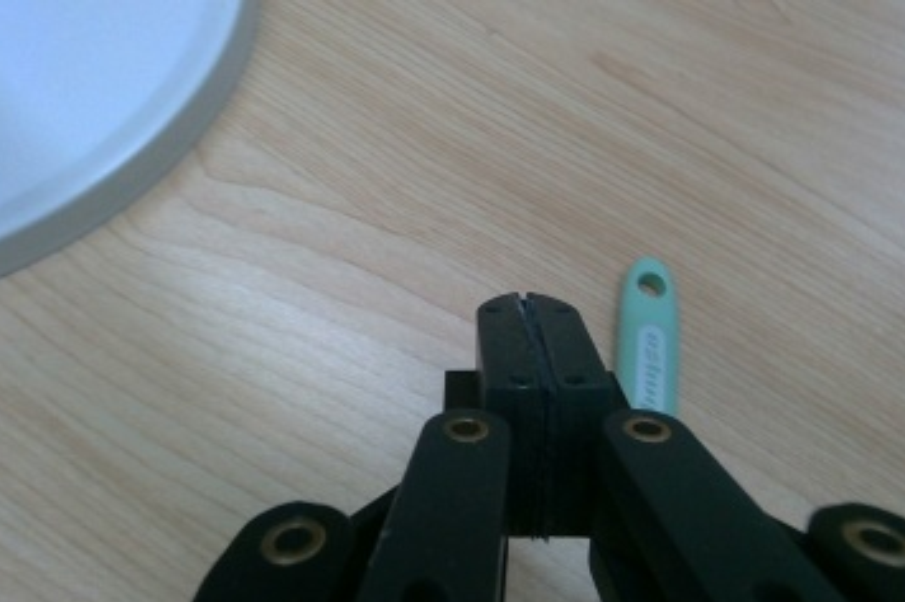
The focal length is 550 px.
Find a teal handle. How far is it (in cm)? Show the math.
Position in the image: (644, 364)
Edge pixels: (619, 336), (677, 336)
Apparent size = 677 - 619 = 58 px
True size ≈ 1.5 cm
Depth = focal length · true size / apparent size = 550 · 1.5 / 58 = 14.2 cm
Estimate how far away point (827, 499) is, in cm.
12.9
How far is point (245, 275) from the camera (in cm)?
14.4
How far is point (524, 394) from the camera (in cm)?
7.8
